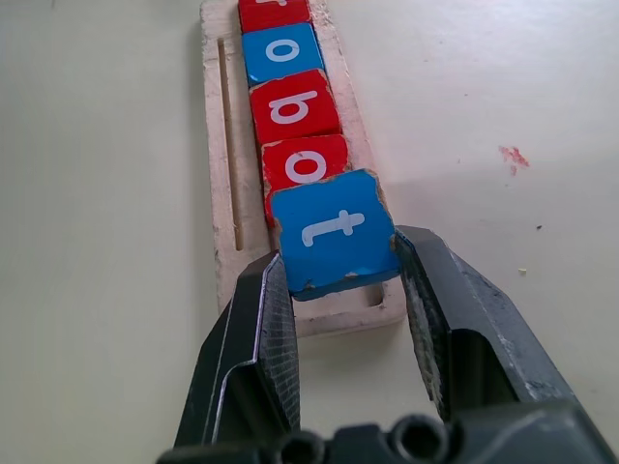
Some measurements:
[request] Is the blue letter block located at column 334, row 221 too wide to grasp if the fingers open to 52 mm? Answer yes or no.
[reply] No
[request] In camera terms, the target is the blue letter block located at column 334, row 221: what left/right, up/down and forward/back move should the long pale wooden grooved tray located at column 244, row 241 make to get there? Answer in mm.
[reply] Right 27 mm, up 6 mm, back 24 mm
